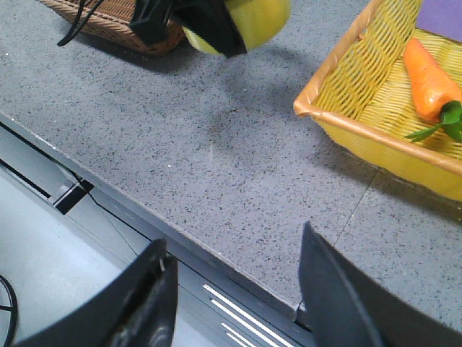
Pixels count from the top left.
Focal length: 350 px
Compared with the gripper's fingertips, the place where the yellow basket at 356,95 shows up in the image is higher.
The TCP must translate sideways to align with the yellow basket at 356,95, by 12.4 centimetres right.
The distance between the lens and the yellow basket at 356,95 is 35.8 centimetres.
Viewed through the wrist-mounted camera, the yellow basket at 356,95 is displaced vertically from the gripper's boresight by 1.0 centimetres up.
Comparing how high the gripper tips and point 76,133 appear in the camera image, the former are lower.
